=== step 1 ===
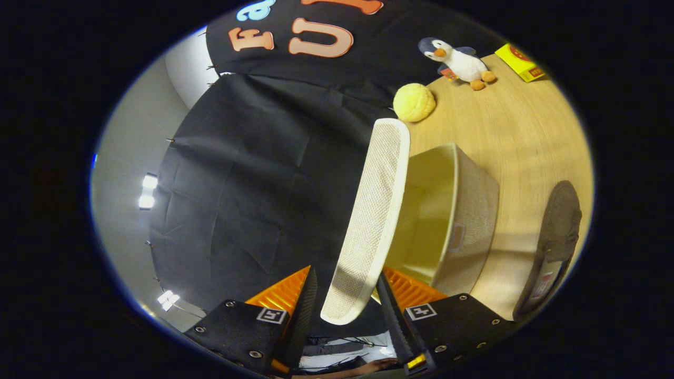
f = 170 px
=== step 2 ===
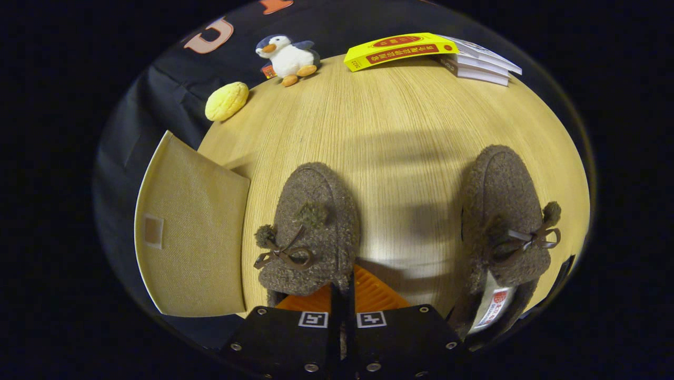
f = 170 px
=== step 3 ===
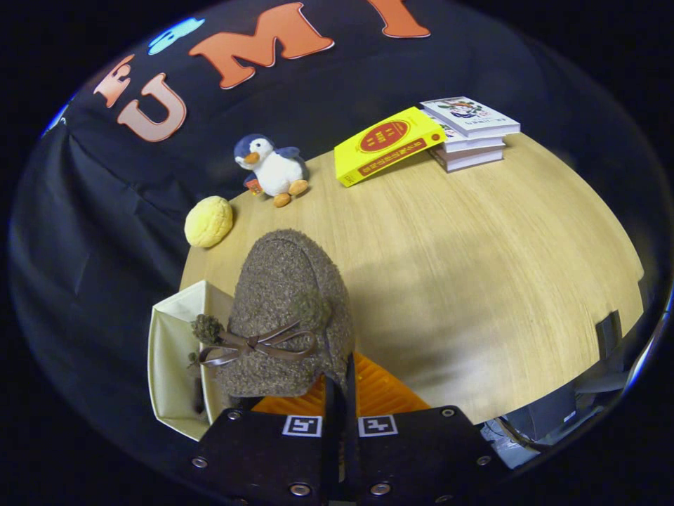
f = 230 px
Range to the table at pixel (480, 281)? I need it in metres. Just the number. 0.284
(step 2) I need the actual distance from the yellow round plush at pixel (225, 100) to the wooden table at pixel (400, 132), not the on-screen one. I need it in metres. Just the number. 0.497
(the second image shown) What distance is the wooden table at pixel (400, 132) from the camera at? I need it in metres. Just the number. 0.200
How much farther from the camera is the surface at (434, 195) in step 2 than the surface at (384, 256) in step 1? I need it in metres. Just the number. 0.043
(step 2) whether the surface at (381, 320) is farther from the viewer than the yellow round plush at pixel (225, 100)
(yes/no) No.
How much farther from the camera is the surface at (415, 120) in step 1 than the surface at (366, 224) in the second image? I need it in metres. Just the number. 0.288
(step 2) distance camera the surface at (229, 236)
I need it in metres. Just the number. 0.204
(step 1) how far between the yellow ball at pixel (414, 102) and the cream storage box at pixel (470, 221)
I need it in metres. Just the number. 0.434
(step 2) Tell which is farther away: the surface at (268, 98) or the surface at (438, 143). surface at (268, 98)
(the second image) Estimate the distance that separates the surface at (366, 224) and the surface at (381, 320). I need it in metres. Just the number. 0.121
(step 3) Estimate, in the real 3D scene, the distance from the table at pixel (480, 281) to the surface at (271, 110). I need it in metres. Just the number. 0.712
